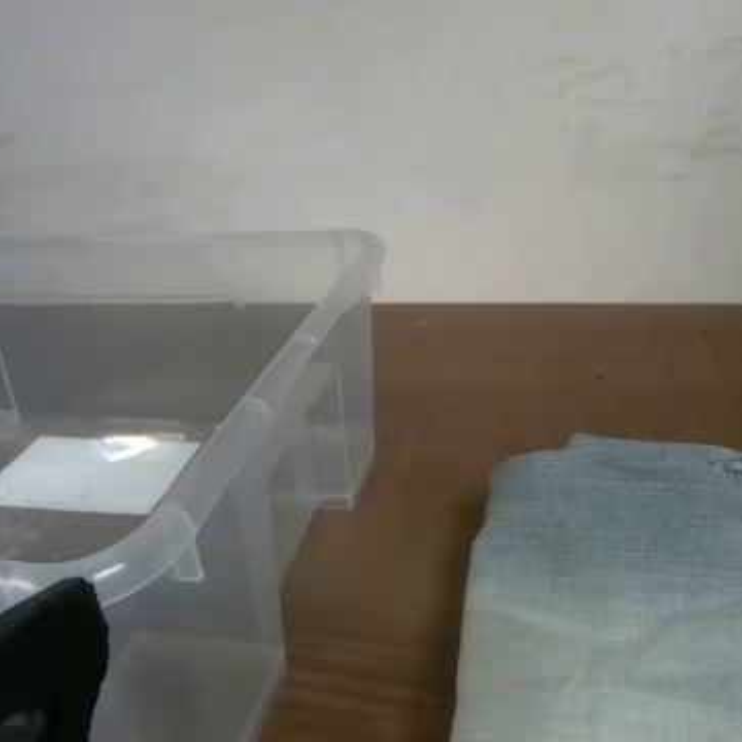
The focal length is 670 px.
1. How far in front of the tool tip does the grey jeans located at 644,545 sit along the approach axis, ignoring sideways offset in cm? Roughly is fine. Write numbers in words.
fifteen centimetres
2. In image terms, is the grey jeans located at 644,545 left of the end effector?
no
